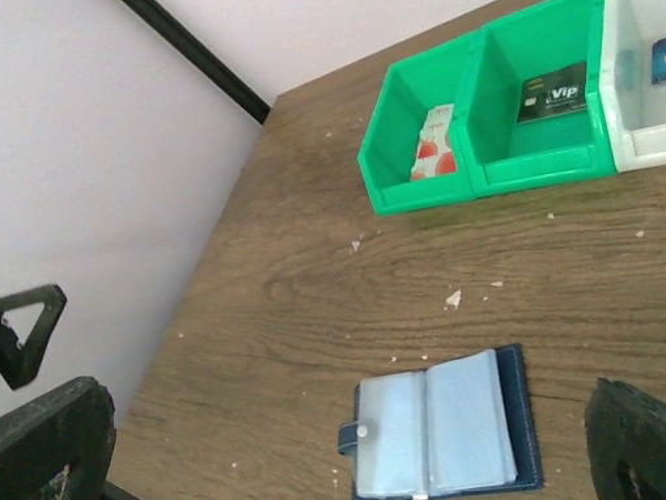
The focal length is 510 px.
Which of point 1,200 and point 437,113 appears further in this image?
point 1,200

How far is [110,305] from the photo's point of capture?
31.54 inches

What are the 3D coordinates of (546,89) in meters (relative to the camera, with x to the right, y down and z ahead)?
(0.219, -0.165, 0.512)

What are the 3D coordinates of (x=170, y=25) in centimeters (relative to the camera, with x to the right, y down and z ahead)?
(-28.5, -39.5, 88.3)

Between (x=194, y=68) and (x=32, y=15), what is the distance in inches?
10.68

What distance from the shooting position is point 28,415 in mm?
78

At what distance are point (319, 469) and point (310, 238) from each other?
28.9 cm

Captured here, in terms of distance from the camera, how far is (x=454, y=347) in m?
0.44

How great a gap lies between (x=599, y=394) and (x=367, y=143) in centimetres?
47.4

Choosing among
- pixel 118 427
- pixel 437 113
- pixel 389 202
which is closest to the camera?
pixel 389 202

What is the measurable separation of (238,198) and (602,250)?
0.61 metres

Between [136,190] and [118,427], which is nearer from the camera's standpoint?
[118,427]

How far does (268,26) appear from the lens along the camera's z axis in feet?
2.77

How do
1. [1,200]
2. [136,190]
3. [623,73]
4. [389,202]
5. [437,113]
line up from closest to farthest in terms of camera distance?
[623,73]
[389,202]
[437,113]
[1,200]
[136,190]

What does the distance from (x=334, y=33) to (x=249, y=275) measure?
0.42 meters

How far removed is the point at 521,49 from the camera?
50.9 centimetres

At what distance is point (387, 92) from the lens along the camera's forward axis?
1.886 ft

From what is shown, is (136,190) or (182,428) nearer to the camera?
(182,428)

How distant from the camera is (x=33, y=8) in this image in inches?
29.46

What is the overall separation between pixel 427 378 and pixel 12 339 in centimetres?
31.1

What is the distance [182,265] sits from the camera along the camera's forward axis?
0.89 m

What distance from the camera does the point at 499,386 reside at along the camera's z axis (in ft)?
1.23

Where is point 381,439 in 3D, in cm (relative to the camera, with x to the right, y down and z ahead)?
(4.0, 15.5, 42.4)
